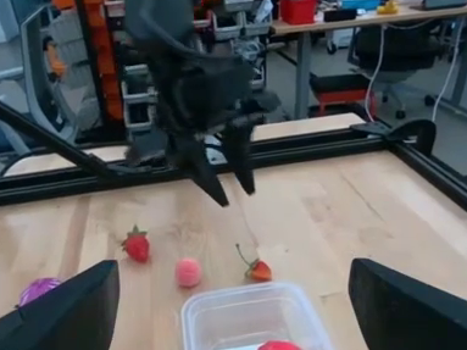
> lateral offset of the smooth red toy strawberry at <135, 244> from the gripper fingers? (in inches) Format: JSON Positive means right.
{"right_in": -3.5}
> Find the depth of the smooth red toy strawberry at <135, 244>. (in inches) Format: JSON
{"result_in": 20.0}
